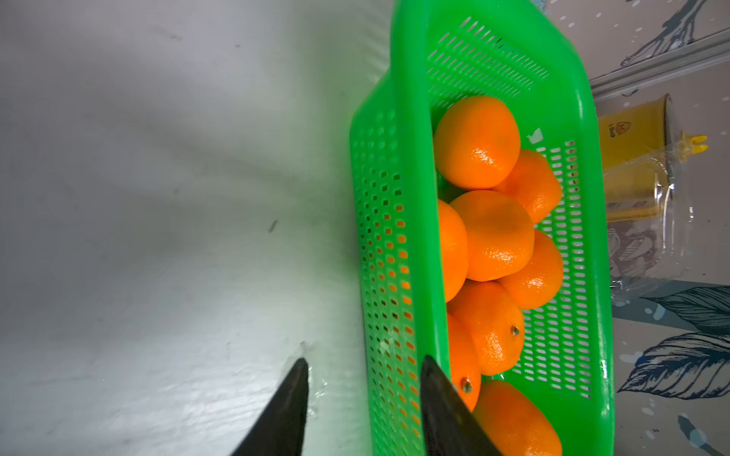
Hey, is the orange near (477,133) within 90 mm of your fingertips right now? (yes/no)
No
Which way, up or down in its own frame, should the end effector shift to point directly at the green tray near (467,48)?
Up
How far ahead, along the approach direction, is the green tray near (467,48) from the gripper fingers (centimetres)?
14.2 cm
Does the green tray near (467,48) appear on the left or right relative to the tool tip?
Right
